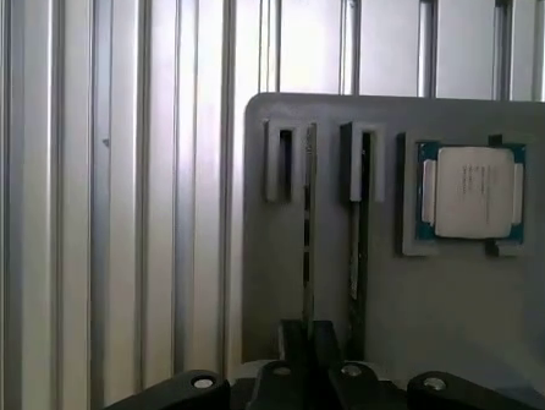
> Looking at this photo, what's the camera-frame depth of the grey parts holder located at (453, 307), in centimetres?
Estimated at 23.9 cm.
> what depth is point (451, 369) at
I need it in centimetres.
Its depth is about 24.0 cm.
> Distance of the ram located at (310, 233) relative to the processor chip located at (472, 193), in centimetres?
About 7.7 cm.
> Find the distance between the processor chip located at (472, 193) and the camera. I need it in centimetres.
Approximately 22.3 cm.
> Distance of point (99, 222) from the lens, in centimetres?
Point (99, 222) sits about 23.1 cm away.
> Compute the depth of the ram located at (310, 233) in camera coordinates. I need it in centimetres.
I'd estimate 22.9 cm.
